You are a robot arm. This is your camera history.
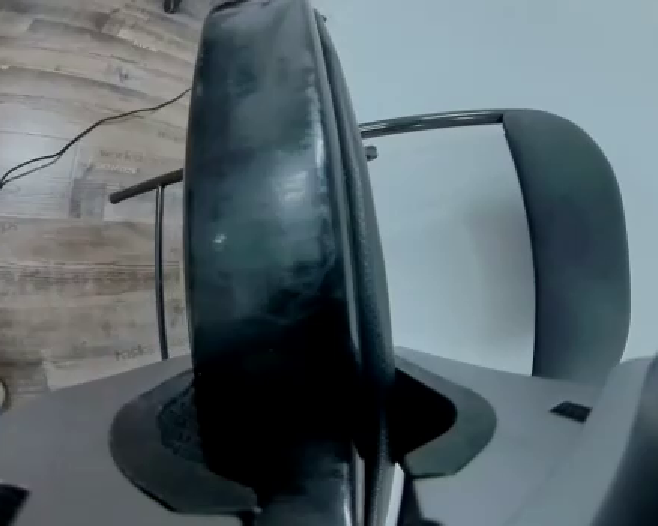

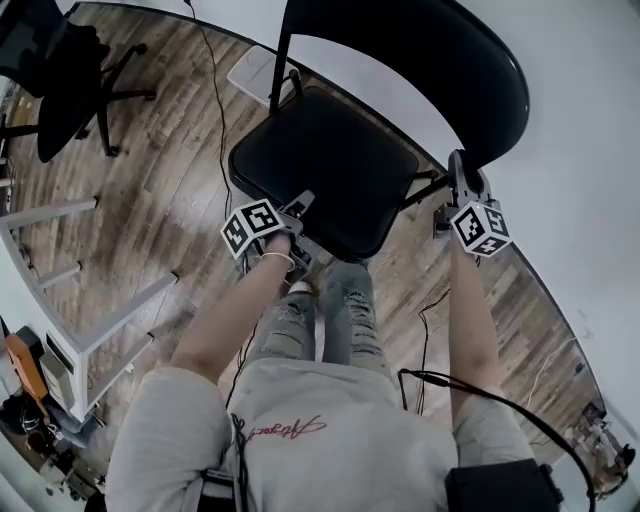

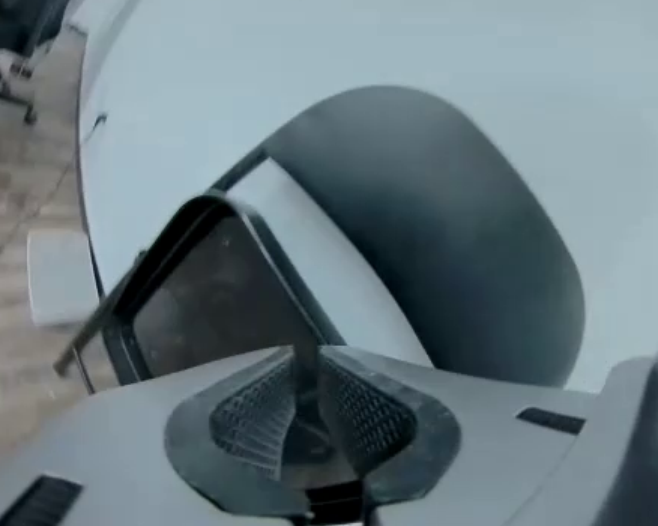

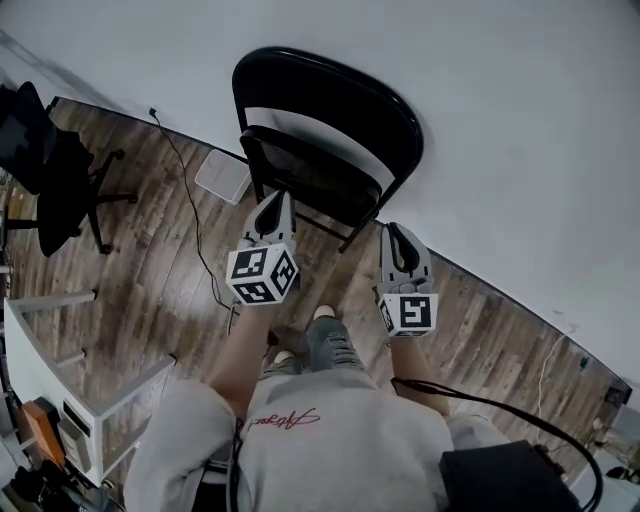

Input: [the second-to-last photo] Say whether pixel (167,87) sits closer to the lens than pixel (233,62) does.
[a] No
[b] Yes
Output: [a]
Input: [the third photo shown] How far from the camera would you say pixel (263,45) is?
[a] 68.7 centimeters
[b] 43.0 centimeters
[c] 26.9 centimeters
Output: [c]
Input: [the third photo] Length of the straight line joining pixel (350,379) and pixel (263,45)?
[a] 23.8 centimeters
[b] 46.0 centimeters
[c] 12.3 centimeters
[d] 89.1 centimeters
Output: [b]
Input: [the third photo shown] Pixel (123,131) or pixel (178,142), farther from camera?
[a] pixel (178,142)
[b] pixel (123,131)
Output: [b]
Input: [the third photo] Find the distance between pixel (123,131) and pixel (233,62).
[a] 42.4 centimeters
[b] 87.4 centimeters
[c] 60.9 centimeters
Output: [a]
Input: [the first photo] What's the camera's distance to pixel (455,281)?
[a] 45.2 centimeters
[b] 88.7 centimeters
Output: [a]
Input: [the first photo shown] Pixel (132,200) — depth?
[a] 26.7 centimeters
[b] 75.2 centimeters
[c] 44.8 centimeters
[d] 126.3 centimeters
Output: [c]
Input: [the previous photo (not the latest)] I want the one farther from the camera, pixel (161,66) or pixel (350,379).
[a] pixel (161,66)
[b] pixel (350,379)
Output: [a]
